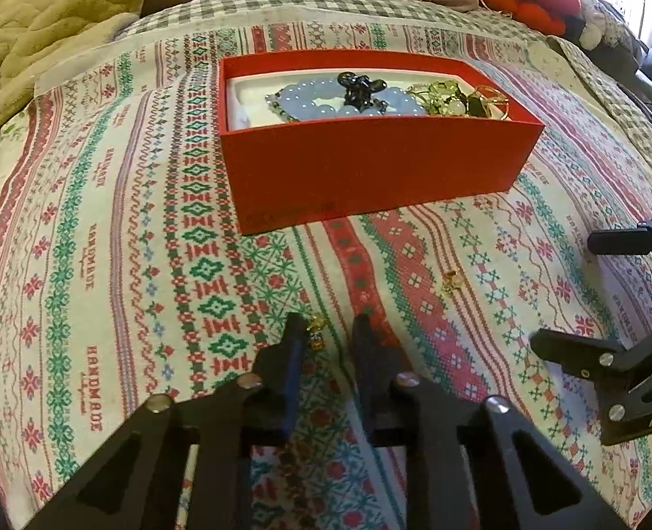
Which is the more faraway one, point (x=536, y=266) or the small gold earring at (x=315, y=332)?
Point (x=536, y=266).

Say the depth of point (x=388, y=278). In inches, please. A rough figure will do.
About 5 inches.

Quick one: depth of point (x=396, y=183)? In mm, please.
About 140 millimetres.

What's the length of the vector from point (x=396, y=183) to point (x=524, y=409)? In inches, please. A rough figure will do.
About 5 inches.

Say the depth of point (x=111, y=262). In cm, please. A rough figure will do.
About 12 centimetres.

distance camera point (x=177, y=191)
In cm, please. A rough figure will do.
About 15 centimetres.

